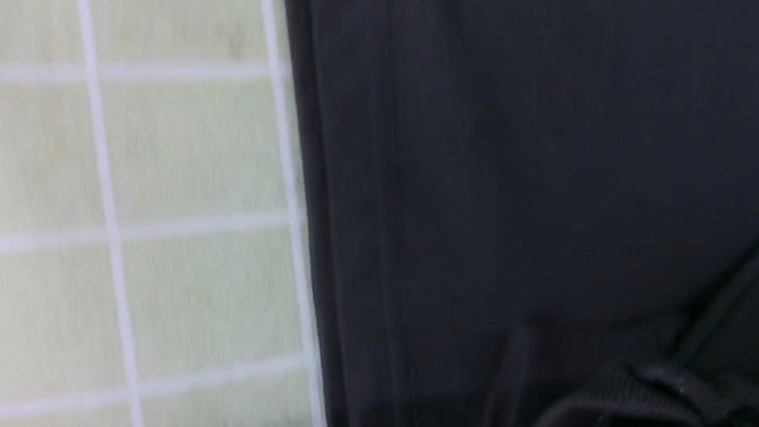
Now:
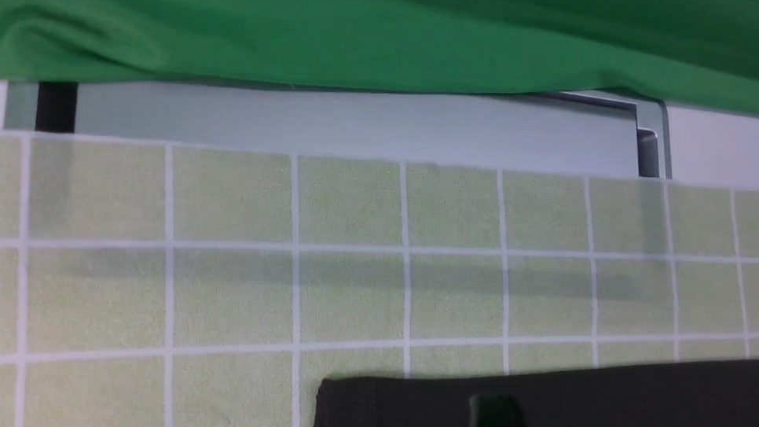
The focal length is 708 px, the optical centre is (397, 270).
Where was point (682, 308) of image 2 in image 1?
out of view
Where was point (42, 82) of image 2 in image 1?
out of view
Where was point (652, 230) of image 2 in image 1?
out of view
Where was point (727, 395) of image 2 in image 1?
out of view
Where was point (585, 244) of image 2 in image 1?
out of view
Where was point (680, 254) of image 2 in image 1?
out of view
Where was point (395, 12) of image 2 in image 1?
out of view
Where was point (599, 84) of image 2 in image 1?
out of view
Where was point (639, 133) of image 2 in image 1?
out of view
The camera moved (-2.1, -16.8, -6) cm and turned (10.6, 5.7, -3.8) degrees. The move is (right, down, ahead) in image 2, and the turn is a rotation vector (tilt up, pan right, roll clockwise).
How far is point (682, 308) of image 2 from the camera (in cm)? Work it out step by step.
Match in image 1: out of view, so can't triangulate
Estimated depth ≈ 35.4 cm
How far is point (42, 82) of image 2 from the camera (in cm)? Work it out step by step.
Match in image 1: out of view, so can't triangulate
Estimated depth ≈ 25.8 cm
